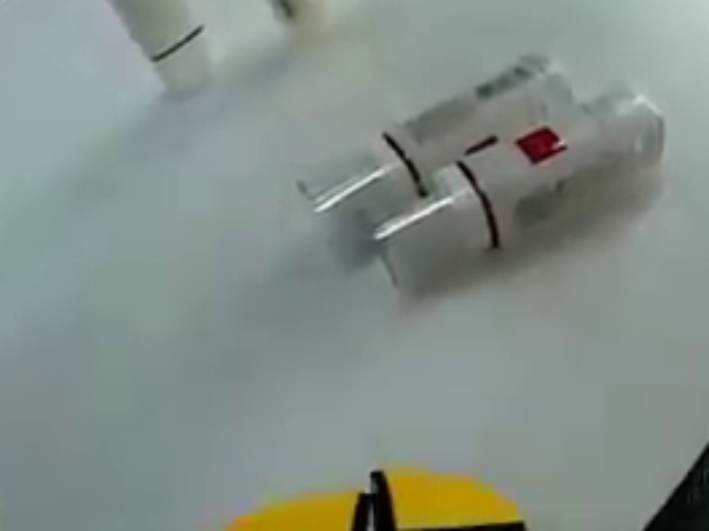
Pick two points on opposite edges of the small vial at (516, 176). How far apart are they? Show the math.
True size ≈ 3.4 cm
Edges: (500, 143), (542, 227)
Size in the image = √((542 - 500)² + (227 - 143)²) = 94 px
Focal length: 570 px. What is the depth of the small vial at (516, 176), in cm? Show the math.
Depth = focal length × true size / size in the image = 570 × 3.4 / 94 = 20.6 cm
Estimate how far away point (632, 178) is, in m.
0.211
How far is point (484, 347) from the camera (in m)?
0.185
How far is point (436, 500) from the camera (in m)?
0.093
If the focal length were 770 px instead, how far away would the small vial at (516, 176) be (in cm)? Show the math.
Depth = focal length × true size / size in the image = 770 × 3.4 / 94 = 27.9 cm
